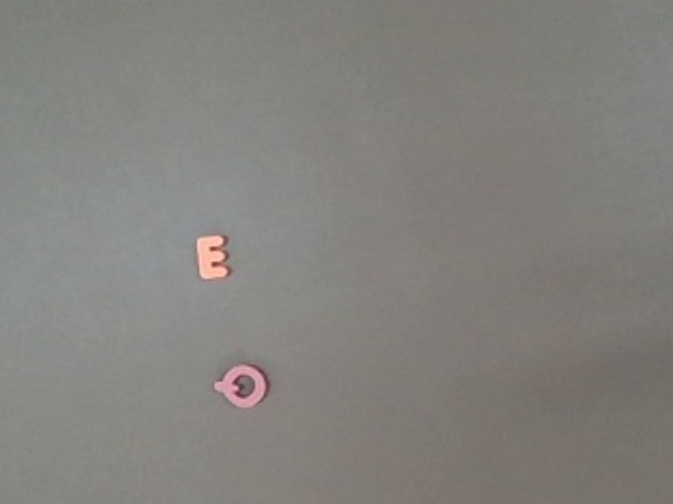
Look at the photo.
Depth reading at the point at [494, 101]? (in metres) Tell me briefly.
In this image, the depth of the point at [494, 101] is roughly 0.622 metres.
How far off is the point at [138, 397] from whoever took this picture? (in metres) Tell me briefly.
The estimated depth of the point at [138, 397] from the camera is 0.652 metres.
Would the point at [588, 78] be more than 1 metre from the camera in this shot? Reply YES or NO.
NO.
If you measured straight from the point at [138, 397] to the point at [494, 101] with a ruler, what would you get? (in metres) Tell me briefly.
The point at [494, 101] lies at a distance from the point at [138, 397] of about 0.354 metres.
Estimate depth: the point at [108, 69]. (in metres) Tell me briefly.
In this image, the depth of the point at [108, 69] is roughly 0.649 metres.
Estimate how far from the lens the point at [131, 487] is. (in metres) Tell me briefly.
Relative to the camera, the point at [131, 487] sits at a depth of 0.654 metres.
